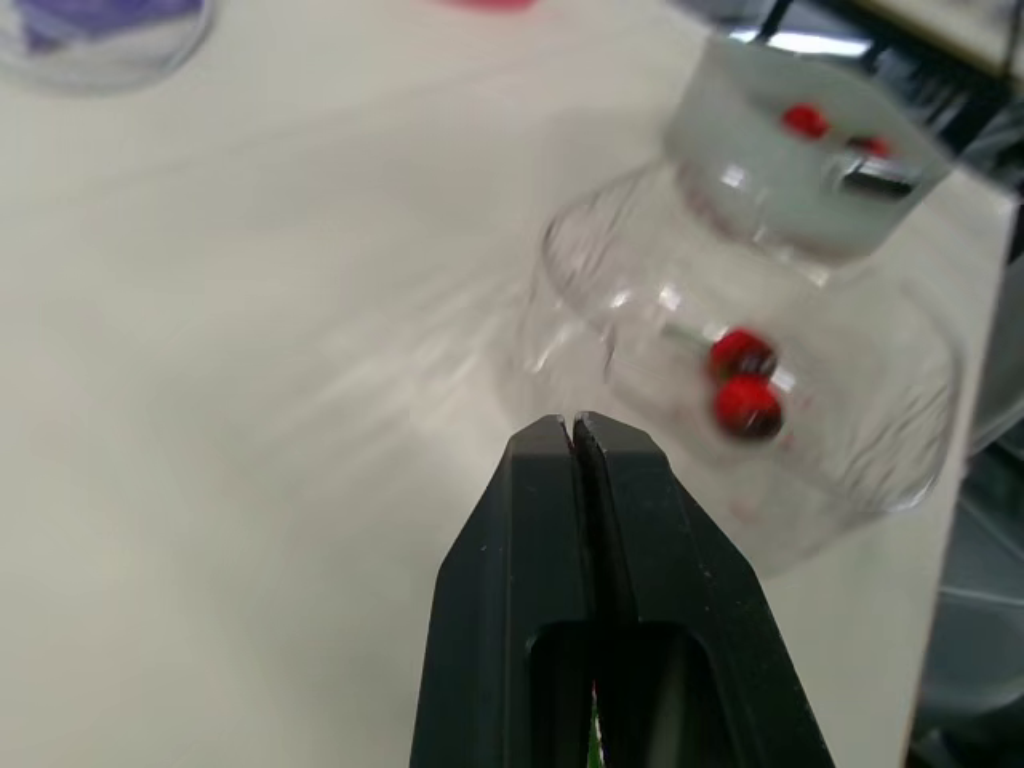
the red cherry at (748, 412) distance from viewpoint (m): 0.285
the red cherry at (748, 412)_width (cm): 3.0
